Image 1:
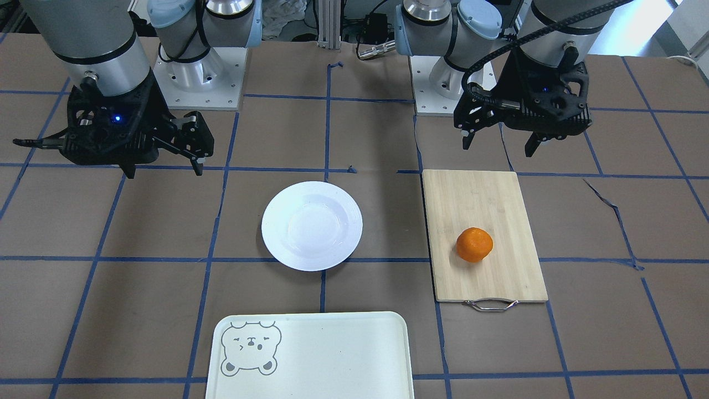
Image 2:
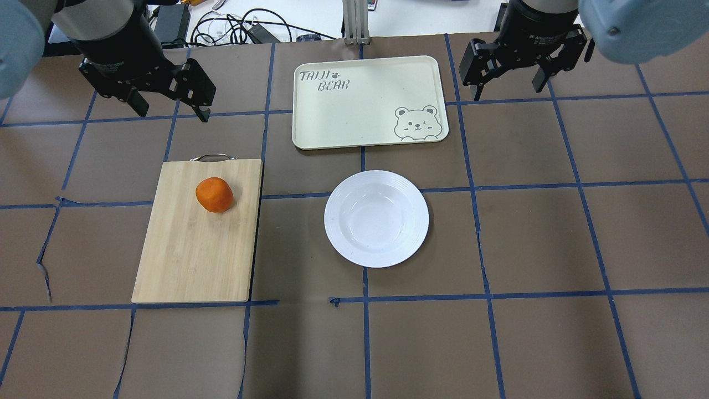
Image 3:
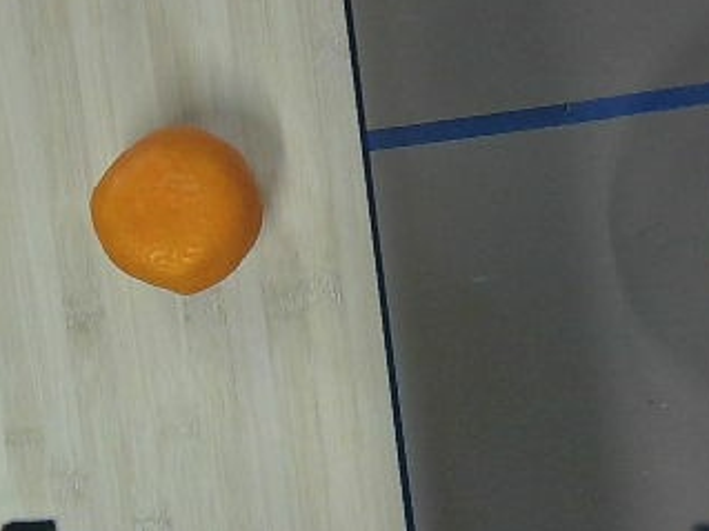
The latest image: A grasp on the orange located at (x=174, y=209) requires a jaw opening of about 73 mm.
